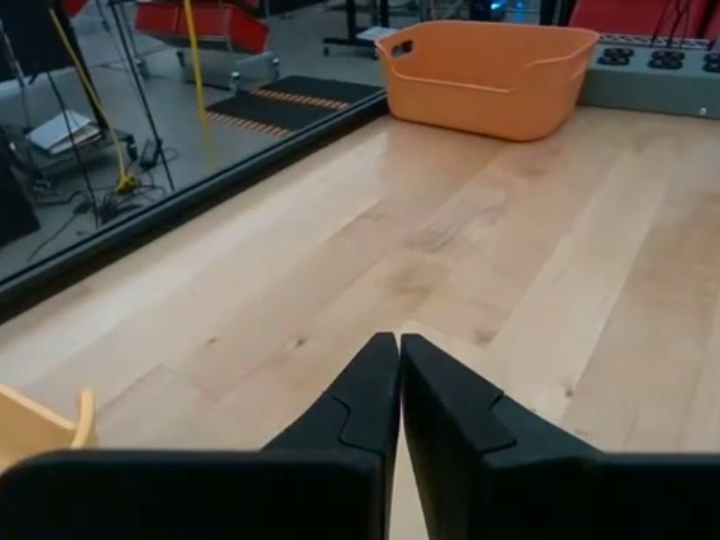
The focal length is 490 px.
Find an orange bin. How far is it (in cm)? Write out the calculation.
Pixel: (473, 87)
Endpoints: (386, 72), (579, 87)
Apparent size = sqrt((579 - 386)^2 + (87 - 72)^2) = 194 px
Real size: about 18.8 cm
Depth = focal length * real size / apparent size = 490 * 18.8 / 194 = 47.5 cm
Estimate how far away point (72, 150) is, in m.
2.46
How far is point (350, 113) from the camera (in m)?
0.51
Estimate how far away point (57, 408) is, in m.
0.24
